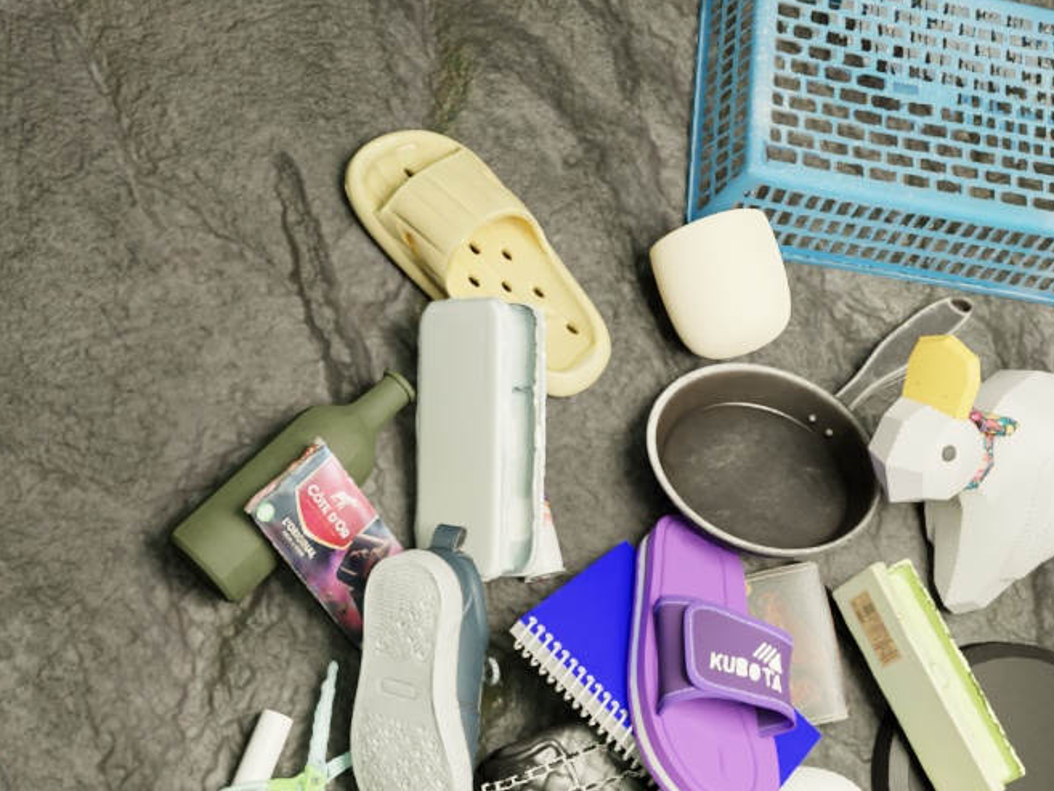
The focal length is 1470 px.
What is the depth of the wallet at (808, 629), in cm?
113.9
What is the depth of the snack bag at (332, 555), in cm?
105.7
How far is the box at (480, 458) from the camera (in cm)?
110.1
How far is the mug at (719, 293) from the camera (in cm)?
117.0
